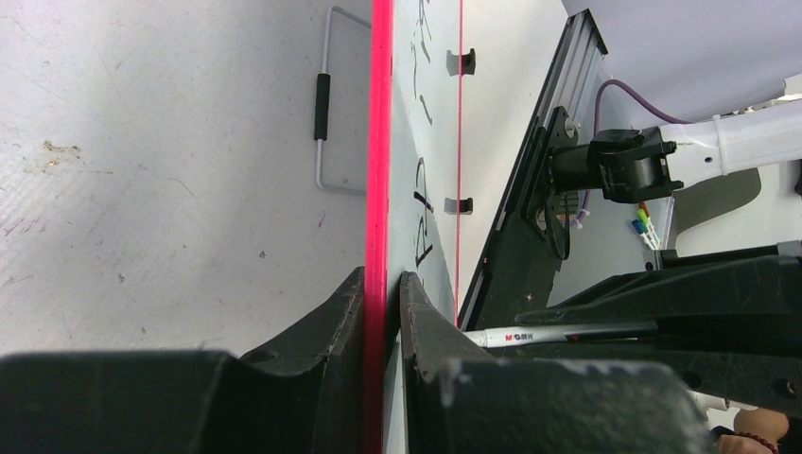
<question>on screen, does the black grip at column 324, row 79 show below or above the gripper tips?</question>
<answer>In the picture, the black grip at column 324, row 79 is above the gripper tips.</answer>
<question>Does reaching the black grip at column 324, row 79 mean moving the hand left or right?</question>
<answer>Left, no doubt.</answer>
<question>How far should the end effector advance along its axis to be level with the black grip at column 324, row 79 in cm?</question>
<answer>22.2 centimetres from the fingertips.</answer>
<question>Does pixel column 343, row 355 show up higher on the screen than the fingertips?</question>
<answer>No.</answer>
